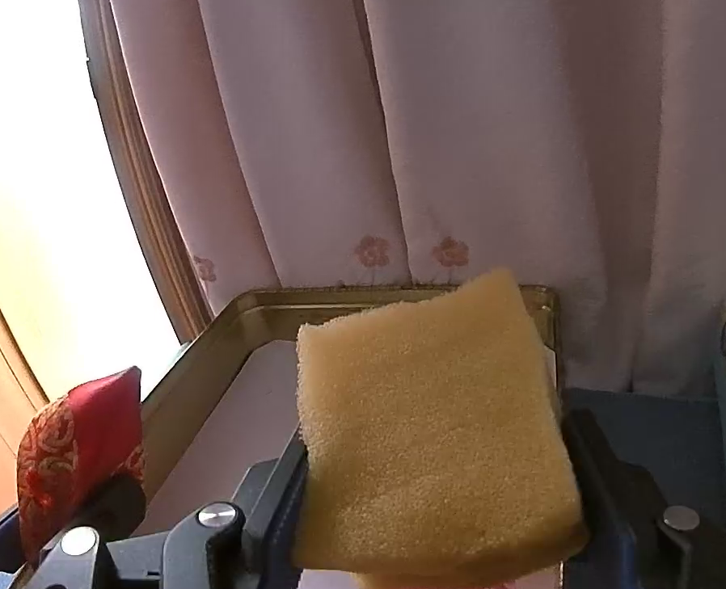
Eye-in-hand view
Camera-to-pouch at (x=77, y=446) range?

13.5 cm

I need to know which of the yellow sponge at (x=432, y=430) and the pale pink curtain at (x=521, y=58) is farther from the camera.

the pale pink curtain

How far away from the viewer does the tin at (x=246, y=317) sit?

30.5 cm

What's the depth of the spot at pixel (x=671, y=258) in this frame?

19.3 cm

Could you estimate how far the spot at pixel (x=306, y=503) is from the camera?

9.3 cm

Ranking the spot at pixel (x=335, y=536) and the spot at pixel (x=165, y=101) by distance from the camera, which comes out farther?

the spot at pixel (x=165, y=101)

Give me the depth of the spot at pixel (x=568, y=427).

9.5 cm

